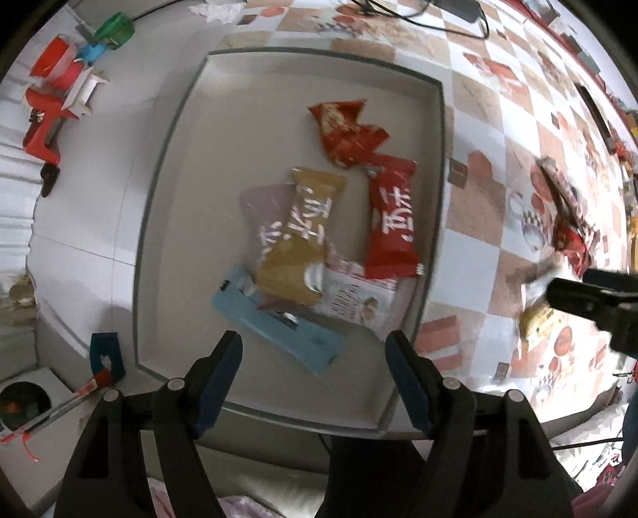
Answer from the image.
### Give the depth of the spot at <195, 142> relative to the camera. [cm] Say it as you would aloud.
Eighteen centimetres.

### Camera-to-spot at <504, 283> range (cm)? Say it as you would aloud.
Eighteen centimetres.

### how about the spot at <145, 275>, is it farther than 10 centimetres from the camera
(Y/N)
Y.

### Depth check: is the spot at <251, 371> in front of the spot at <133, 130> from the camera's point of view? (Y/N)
Y.

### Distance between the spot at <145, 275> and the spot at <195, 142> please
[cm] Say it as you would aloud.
Twelve centimetres.

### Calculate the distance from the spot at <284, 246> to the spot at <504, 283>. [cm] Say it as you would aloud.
Twenty centimetres.

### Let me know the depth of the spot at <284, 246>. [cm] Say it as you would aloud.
Fifteen centimetres.

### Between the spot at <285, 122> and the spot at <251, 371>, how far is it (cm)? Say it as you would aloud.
Twenty-one centimetres.

